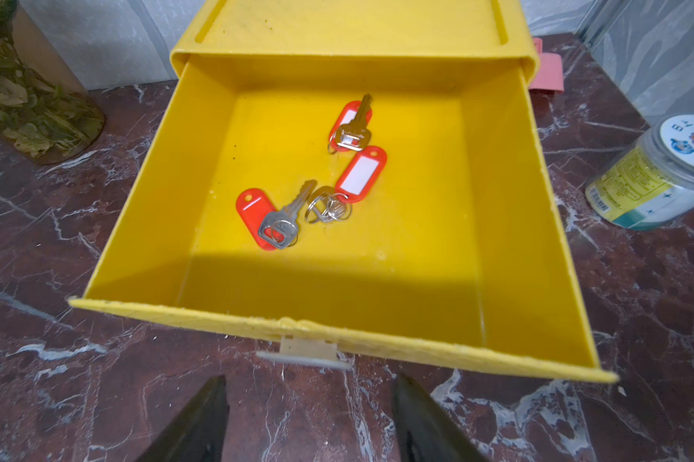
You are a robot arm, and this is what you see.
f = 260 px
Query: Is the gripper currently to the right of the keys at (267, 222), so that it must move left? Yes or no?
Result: Yes.
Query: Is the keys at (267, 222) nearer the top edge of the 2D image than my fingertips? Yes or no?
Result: Yes.
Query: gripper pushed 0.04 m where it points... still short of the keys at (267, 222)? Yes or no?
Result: Yes.
